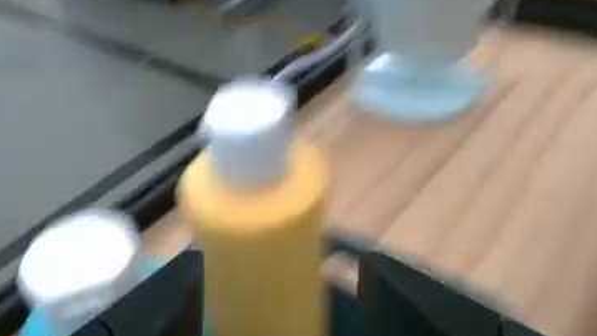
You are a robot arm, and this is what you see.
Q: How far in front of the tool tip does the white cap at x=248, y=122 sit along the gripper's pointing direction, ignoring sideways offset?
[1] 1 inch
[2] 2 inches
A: 2
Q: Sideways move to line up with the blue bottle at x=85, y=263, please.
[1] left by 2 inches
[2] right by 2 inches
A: 1
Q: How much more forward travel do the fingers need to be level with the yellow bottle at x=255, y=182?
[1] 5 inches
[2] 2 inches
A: 2
